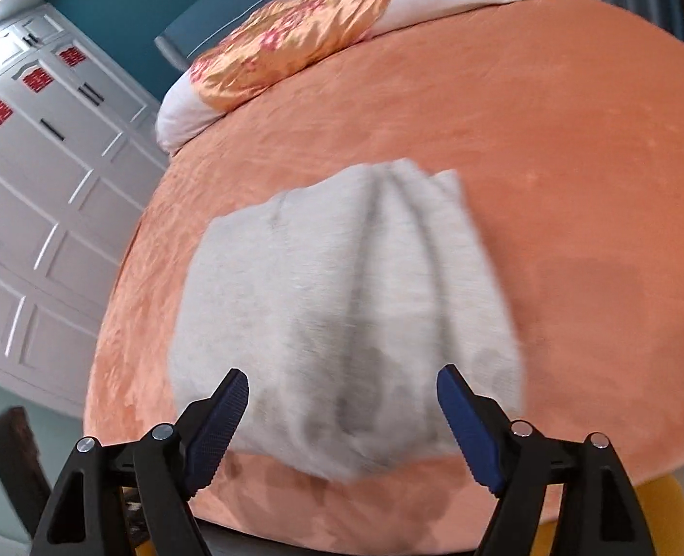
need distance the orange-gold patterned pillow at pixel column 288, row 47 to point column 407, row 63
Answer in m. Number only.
0.453
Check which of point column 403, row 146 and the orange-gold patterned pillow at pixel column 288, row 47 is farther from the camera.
orange-gold patterned pillow at pixel column 288, row 47
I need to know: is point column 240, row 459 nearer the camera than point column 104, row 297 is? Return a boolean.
true
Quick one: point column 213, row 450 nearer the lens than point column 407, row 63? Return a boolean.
true
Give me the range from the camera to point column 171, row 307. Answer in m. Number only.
0.463
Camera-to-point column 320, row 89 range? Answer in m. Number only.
0.582
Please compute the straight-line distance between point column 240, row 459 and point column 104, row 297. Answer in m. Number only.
1.323
